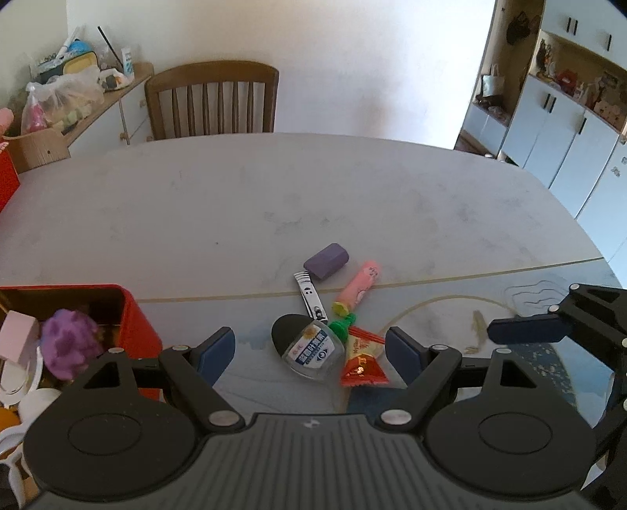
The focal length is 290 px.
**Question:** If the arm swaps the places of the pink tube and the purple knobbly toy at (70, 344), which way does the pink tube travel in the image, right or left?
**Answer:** left

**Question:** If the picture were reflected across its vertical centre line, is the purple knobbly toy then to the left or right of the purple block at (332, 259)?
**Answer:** right

